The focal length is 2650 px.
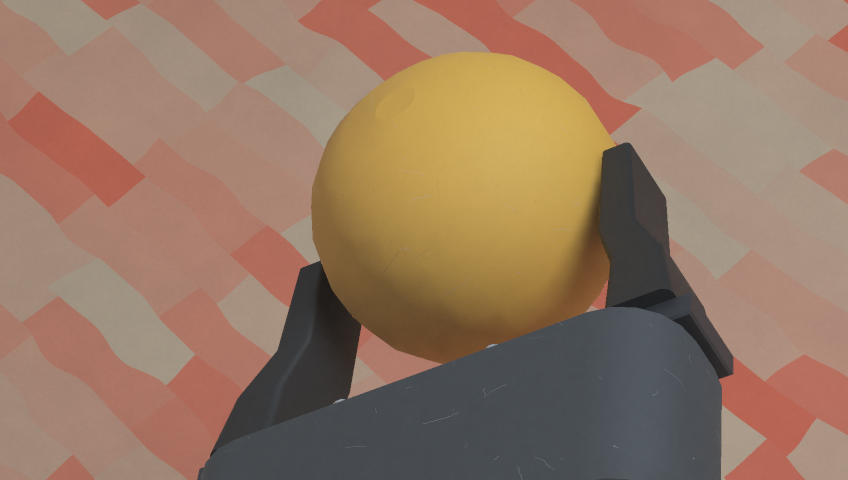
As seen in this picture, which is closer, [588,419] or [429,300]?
[588,419]

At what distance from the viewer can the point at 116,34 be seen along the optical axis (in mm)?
880

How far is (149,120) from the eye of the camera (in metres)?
0.855

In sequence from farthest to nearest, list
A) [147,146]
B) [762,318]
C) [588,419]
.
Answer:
[147,146]
[762,318]
[588,419]

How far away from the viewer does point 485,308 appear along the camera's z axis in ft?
1.763

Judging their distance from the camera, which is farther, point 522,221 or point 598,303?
point 598,303

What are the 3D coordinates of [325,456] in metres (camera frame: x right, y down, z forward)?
(-0.019, 0.041, 0.501)

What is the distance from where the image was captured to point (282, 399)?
541mm

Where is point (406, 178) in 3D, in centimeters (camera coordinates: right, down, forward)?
(-0.4, -1.2, 53.4)

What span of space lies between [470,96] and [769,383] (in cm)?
25.9

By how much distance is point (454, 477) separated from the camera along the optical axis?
0.476 m

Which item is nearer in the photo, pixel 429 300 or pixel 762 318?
pixel 429 300

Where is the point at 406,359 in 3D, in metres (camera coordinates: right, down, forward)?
(-0.005, 0.036, 0.788)

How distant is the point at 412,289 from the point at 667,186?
29.5cm

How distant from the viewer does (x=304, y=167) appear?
2.747 feet

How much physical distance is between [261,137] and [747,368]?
0.177 metres

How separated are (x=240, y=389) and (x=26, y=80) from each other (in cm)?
14.9

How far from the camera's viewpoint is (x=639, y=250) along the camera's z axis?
511 mm

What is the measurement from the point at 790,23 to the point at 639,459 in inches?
16.55

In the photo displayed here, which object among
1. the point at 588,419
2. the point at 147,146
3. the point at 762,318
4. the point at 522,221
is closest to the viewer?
the point at 588,419

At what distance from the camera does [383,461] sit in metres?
0.490

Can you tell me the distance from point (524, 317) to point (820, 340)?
0.843 feet

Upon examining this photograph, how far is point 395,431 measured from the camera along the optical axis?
1.624 feet
